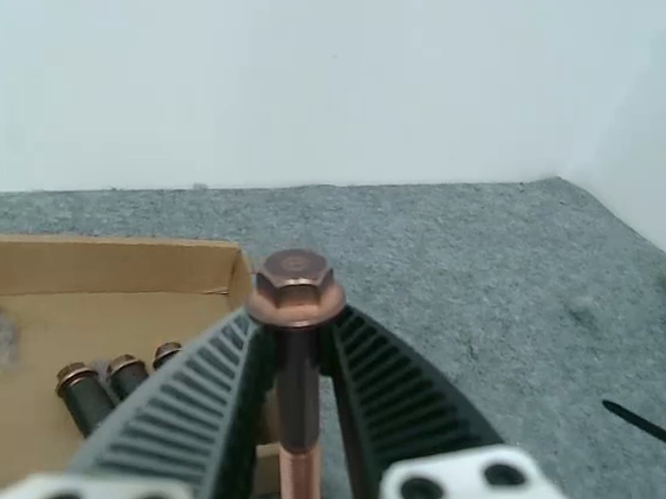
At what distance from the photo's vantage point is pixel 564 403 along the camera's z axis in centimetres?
41.3

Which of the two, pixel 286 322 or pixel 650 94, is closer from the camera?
pixel 286 322

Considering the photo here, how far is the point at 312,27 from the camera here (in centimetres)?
45.5

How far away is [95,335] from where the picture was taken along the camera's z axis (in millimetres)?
347

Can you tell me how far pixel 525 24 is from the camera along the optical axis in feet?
1.80

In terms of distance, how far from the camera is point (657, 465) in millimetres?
386

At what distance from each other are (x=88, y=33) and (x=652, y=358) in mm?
542

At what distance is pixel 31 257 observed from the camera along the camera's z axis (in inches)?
13.62

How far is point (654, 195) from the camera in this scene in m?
0.67

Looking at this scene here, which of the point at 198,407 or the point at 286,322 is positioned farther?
the point at 286,322

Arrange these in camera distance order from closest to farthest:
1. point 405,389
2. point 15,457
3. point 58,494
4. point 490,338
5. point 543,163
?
point 58,494 → point 405,389 → point 15,457 → point 490,338 → point 543,163

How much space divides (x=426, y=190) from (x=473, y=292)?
17.2 centimetres

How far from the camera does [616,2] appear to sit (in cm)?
58.5

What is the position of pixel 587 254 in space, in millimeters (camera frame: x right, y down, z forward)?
(290, 6, 603)

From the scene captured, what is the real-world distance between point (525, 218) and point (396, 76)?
0.24 m

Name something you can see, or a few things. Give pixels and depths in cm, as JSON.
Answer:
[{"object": "bolt", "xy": [296, 360], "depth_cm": 12.2}]

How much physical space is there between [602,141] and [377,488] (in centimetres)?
77.5

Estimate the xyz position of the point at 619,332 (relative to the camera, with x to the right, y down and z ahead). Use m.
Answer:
(0.272, 0.079, 0.503)
